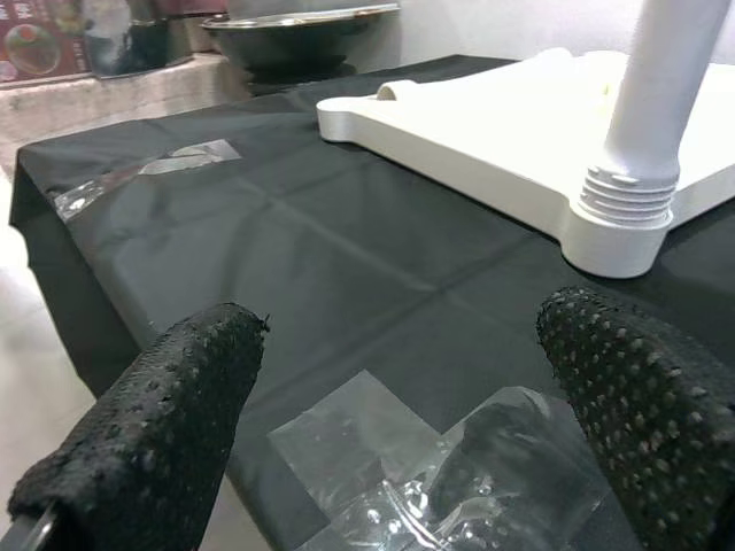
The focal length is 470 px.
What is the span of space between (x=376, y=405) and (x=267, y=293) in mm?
99

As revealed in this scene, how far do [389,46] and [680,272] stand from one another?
0.993 metres

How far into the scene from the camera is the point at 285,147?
0.461 metres

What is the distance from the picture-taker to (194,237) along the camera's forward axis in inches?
12.21

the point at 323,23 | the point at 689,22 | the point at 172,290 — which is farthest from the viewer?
the point at 323,23

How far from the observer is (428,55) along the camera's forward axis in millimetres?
1020

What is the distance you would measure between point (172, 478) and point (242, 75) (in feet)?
3.517

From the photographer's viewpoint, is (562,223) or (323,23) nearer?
(562,223)

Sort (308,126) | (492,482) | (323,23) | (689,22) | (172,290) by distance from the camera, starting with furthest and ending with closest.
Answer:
(323,23) > (308,126) > (172,290) > (689,22) > (492,482)

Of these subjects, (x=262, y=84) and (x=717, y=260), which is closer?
(x=717, y=260)

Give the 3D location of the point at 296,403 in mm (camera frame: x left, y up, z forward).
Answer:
(31, -54, 186)

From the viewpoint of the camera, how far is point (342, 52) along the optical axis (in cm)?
97.2

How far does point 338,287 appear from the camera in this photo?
9.93 inches

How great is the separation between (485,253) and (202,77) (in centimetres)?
105.3

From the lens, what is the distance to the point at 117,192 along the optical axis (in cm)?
38.5

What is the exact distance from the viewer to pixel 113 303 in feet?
0.866

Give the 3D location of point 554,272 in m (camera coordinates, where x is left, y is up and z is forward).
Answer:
(-0.099, -0.002, 0.257)

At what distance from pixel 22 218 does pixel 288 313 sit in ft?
1.759

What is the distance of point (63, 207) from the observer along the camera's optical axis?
377 millimetres

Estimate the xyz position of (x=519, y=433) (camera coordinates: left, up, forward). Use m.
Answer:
(-0.053, -0.059, 0.167)

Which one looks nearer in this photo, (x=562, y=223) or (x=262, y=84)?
(x=562, y=223)

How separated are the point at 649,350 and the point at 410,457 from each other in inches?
4.35

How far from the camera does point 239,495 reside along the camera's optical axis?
0.159m
